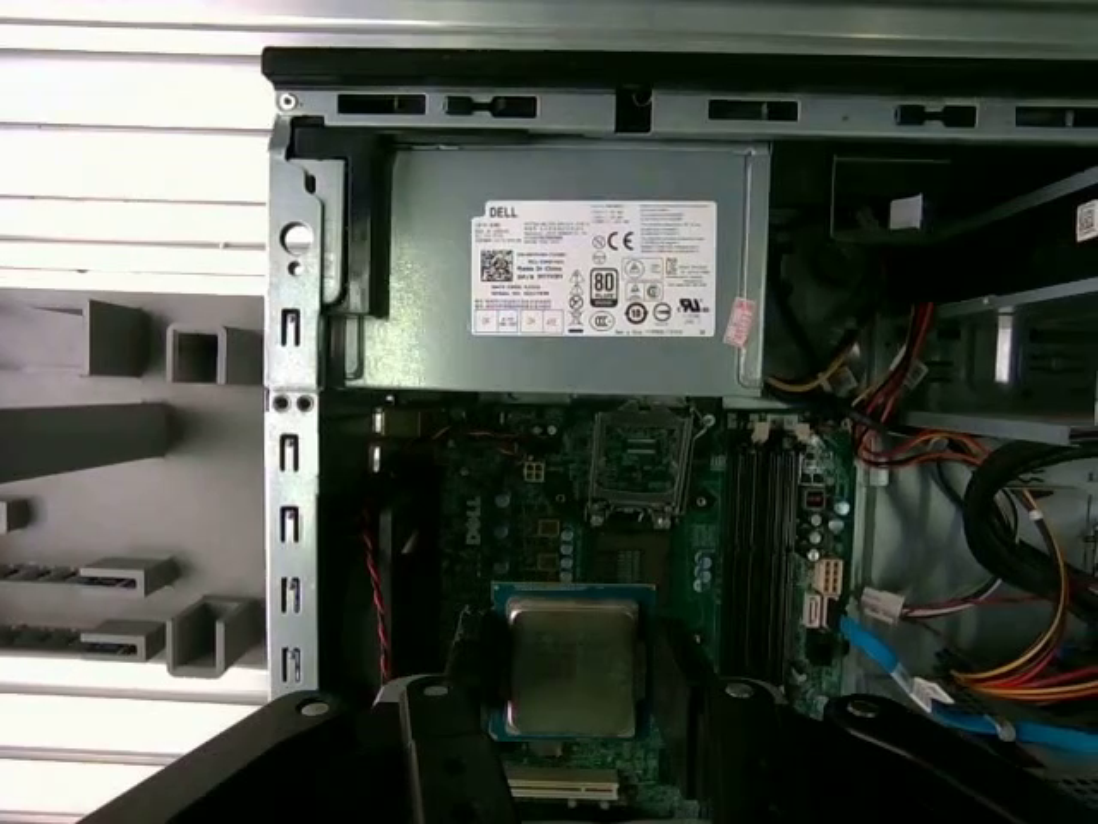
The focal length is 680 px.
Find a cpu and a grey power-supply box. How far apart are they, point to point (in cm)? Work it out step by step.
Cpu: at (570, 668), depth ~ 15.3 cm
Grey power-supply box: at (567, 265), depth ~ 21.6 cm
Gap in the image plane ~ 10.6 cm
Depth gap = 21.6 - 15.3 = 6.3 cm
Straight-line distance = sqrt(gap in the image plane**2 + depth gap**2) = sqrt(10.6**2 + 6.3**2) = 12.3 cm
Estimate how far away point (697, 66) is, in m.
0.20
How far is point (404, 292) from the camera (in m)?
0.22
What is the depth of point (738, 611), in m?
0.36
